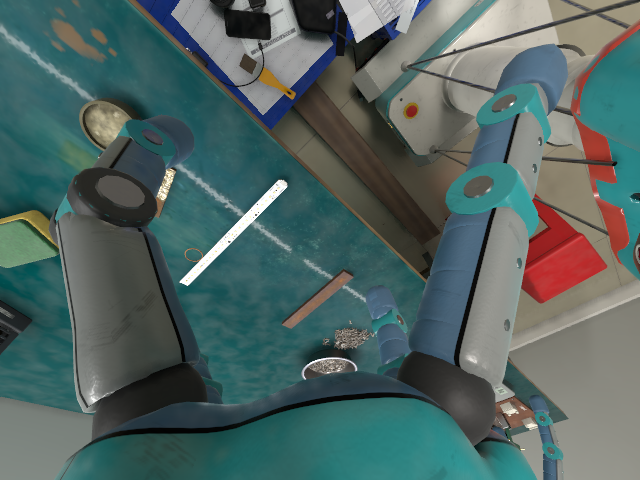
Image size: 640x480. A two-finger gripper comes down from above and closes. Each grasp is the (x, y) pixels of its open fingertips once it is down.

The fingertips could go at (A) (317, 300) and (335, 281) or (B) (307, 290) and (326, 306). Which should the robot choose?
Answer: B

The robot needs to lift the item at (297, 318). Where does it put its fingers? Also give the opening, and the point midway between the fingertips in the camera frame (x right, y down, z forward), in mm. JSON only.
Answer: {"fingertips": [[305, 295], [324, 305]], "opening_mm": 50, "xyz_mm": [-10, 125, 545]}

